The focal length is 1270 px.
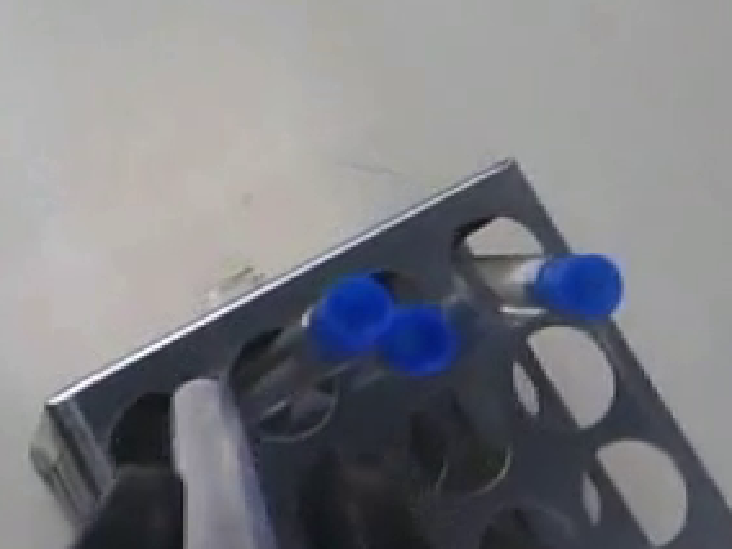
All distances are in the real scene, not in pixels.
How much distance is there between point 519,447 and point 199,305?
108mm

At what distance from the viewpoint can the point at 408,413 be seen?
0.817 feet

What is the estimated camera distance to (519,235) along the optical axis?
27.0 cm

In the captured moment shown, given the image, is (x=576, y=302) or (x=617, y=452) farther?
(x=617, y=452)

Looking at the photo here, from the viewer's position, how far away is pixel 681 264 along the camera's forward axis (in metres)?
0.374

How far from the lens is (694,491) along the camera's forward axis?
260mm

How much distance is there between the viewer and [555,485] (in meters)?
0.254

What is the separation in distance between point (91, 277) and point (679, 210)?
17.2 centimetres

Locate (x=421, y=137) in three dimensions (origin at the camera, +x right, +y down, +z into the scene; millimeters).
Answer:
(16, -39, 362)

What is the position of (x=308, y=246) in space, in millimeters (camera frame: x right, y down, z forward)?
(-16, -8, 343)

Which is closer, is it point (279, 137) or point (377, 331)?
point (377, 331)

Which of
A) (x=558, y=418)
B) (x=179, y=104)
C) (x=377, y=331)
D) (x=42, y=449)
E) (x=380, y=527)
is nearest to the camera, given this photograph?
(x=380, y=527)

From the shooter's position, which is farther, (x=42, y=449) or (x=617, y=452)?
(x=42, y=449)

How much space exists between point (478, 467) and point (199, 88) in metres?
0.146

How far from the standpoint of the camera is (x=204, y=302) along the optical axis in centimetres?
33.0

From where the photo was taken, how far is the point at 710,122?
0.390 m

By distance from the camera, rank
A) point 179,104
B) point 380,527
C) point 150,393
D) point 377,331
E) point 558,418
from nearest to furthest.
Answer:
point 380,527 → point 377,331 → point 150,393 → point 558,418 → point 179,104

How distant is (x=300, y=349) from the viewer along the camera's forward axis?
24.4cm

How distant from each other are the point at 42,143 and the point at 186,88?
4.3 centimetres

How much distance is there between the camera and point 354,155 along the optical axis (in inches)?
13.94

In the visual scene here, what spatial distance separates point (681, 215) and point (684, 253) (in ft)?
0.038

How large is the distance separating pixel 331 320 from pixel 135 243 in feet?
0.421

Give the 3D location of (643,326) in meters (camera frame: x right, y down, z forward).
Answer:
(0.077, 0.014, 0.366)
